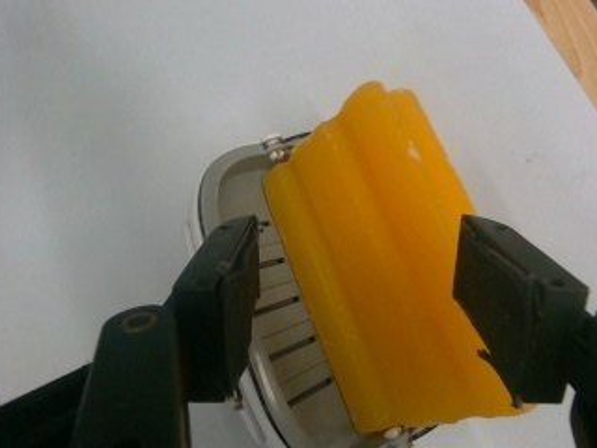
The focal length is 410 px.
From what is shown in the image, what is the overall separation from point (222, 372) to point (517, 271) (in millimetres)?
57

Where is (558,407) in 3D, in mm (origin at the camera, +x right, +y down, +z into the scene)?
(123, 87, 183)

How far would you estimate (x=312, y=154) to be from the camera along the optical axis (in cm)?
16.0

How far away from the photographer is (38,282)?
204 millimetres

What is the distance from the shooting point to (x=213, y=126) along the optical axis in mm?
223

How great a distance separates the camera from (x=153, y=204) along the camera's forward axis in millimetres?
213

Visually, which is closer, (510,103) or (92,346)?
(92,346)

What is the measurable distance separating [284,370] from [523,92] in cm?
20.1

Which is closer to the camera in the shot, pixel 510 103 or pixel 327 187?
pixel 327 187

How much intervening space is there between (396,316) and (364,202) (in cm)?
4.2

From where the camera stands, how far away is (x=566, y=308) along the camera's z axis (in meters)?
0.07

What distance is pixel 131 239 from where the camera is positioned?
208 mm

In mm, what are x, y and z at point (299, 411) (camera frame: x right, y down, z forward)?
(0, 68, 148)

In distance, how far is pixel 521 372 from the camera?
71 millimetres

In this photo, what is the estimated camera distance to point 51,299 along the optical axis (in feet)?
0.66

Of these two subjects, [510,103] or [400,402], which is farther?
[510,103]

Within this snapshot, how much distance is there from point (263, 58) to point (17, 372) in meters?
0.20

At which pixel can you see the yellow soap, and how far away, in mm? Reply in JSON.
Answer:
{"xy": [387, 260], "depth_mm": 142}
